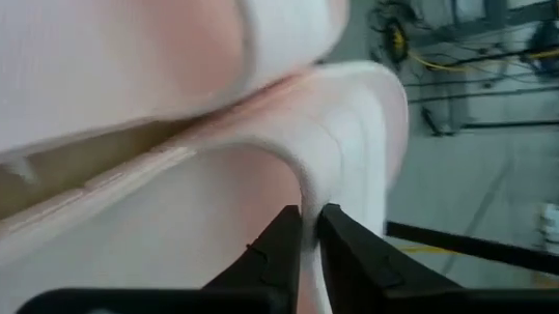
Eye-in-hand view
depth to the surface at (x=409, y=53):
229 centimeters
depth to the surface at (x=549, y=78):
225 centimeters
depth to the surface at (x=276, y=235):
8 centimeters
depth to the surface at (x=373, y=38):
198 centimeters
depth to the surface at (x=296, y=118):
12 centimeters
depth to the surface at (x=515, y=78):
255 centimeters
